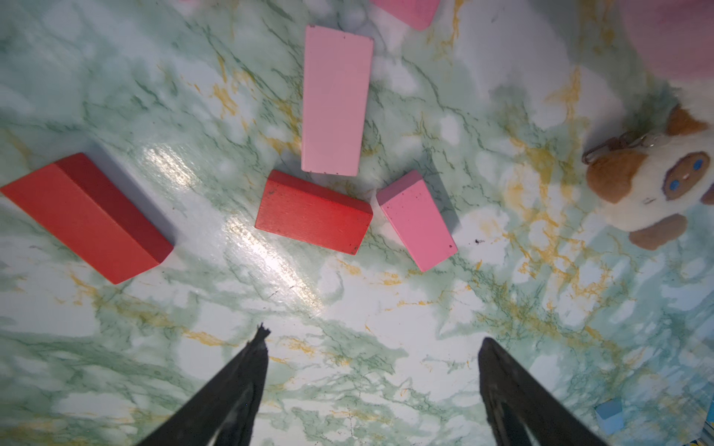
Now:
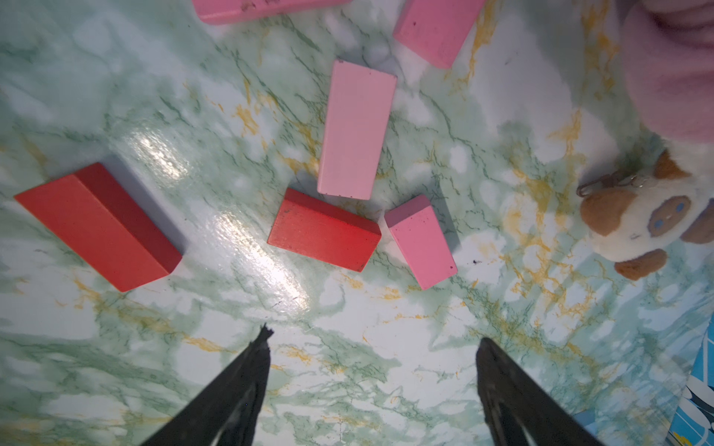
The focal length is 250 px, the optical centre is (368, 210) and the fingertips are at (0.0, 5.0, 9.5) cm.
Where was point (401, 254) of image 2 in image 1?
[397, 236]
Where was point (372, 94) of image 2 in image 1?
[348, 61]
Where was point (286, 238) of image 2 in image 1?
[274, 221]
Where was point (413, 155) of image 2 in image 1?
[401, 127]
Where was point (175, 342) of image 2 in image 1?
[176, 336]
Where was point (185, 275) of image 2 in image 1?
[179, 267]
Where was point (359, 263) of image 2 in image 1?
[352, 245]
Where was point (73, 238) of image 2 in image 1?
[61, 230]
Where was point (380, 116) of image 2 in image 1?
[360, 84]
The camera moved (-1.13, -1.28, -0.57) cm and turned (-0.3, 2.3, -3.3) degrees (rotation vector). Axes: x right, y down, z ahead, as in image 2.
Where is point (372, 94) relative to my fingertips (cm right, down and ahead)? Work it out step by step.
Match in image 1: (348, 61)
Lens distortion: small
Without the rotation = (348, 61) rotated by (0.3, -2.3, 3.3) degrees = (347, 58)
Disparity in y = 58 − 94 = -36 px
Pixels from centre = 58 − 210 = -152 px
Depth = (focal length × move down − pixels from centre × move ahead) / disparity = (250 × (-1.28) − (-152) × (-0.57)) / (-36) = (-320 − 86.64) / (-36) = -406.64 / (-36) = 11.3 cm
Right of the camera ≈ 0.2 cm
Down from the camera ≈ -4.9 cm
Offset = (right, down, depth) − fingertips = (0.2, -4.9, 11.3) − (0.0, 5.0, 9.5) = (0.2, -9.9, 1.8) cm
Between the fingers? no
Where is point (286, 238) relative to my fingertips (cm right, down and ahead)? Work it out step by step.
Match in image 1: (274, 221)
Lens distortion: small
Without the rotation = (274, 221) rotated by (0.3, -2.3, 3.3) degrees = (262, 214)
Disparity in x = 262 − 286 = -24 px
Pixels from centre = 262 − 368 = -106 px
Depth = (focal length × move right − pixels from centre × move ahead) / disparity = (250 × (-1.13) − (-106) × (-0.57)) / (-24) = (-282.5 − 60.42) / (-24) = -342.92 / (-24) = 14.3 cm
Right of the camera = (x − centre x) × depth / focal length = (286 − 368) × 14.3 / 250 = -4.7 cm
Down from the camera = (y − centre y) × depth / focal length = (238 − 210) × 14.3 / 250 = 1.6 cm
Offset = (right, down, depth) − fingertips = (-4.7, 1.6, 14.3) − (0.0, 5.0, 9.5) = (-4.7, -3.4, 4.8) cm
Between the fingers? no
